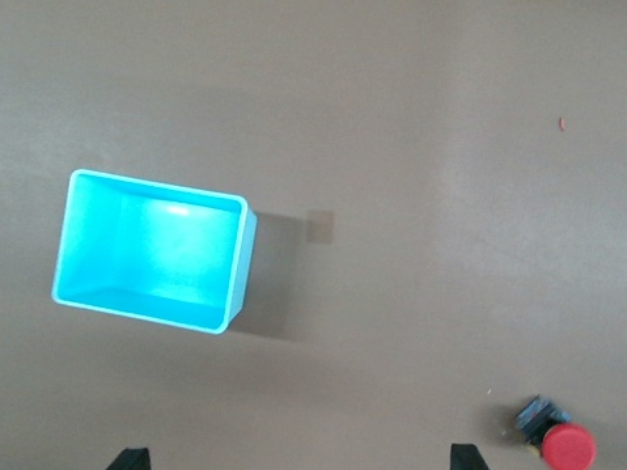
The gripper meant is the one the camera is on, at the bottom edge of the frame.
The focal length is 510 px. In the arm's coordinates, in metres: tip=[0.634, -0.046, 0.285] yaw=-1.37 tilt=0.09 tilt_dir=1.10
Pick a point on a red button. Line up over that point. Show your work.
Red button: pixel (568, 449)
Where the gripper would land: (348, 324)
Error right in the picture: about 0.168 m
Error up in the picture: about -0.086 m
Picture right, in the arm's axes = (cos(yaw), sin(yaw)) = (cos(-1.37), sin(-1.37)) = (0.199, -0.980)
Picture up, in the arm's axes = (-sin(yaw), cos(yaw)) = (0.980, 0.199)
Move = error right * picture right + error up * picture up = 0.168 * (0.199, -0.980) + (-0.086) * (0.980, 0.199) = (-0.051, -0.182) m
New position = tip + move = (0.634, -0.046) + (-0.051, -0.182) = (0.583, -0.228) m
Distance to move = sqrt((-0.051)^2 + (-0.182)^2) = 0.189 m
Lined up before the move (within 0.02 m)? 0.189 >= 0.02, so no
